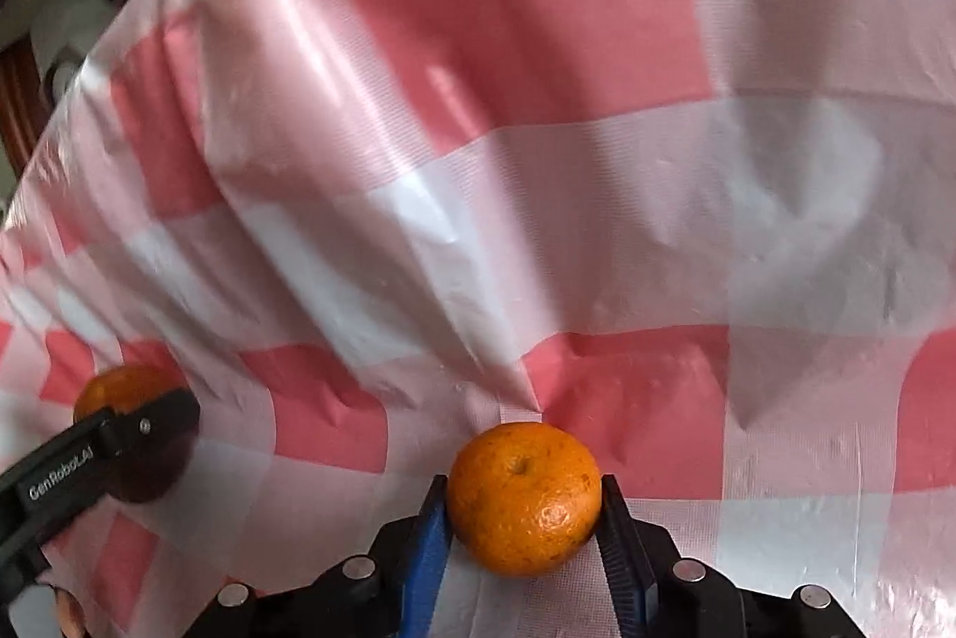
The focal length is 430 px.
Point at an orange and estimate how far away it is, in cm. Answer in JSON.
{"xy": [524, 484], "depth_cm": 9.2}
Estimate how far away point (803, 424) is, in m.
0.112
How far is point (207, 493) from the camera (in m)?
0.141
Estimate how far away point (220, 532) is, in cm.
13.1
